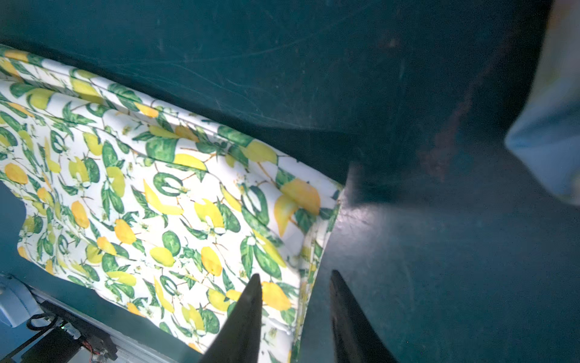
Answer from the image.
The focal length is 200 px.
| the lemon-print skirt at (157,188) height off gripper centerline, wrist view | up by 2 cm |
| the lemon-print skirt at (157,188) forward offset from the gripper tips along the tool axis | 6 cm |
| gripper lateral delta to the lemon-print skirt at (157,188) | left by 9 cm |
